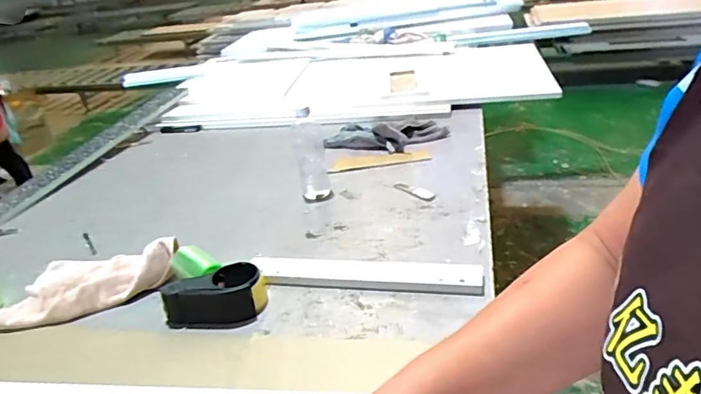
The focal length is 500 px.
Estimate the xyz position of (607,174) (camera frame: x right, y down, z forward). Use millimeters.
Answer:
(1129, -98, 2218)

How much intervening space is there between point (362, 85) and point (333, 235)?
1.01 m

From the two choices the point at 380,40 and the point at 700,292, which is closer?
the point at 700,292

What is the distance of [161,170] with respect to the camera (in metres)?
1.24

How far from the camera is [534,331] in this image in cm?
33.0

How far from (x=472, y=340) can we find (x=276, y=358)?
0.41 m

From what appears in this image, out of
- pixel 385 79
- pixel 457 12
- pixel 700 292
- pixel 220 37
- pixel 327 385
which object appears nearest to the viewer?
pixel 700 292

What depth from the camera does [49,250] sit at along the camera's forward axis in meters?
0.95

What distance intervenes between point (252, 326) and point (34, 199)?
67.0 cm

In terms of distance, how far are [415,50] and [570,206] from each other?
0.94 meters

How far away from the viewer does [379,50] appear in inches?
70.69

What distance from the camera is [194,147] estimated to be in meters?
1.34

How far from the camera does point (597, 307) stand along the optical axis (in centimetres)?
33.2

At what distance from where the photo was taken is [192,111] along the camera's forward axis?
1461mm

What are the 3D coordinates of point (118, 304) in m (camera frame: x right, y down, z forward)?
(-0.374, 0.173, 0.805)

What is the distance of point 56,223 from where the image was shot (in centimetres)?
103.0

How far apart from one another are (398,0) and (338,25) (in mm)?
916

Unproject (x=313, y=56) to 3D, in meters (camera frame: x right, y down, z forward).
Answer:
(-0.135, -0.505, 1.809)

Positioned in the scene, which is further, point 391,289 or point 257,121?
point 257,121

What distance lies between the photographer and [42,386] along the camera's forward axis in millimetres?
557

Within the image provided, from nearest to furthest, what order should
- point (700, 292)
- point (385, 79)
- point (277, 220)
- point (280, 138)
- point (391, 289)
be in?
1. point (700, 292)
2. point (391, 289)
3. point (277, 220)
4. point (280, 138)
5. point (385, 79)

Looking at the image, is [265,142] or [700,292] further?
[265,142]

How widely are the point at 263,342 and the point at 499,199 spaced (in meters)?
1.71
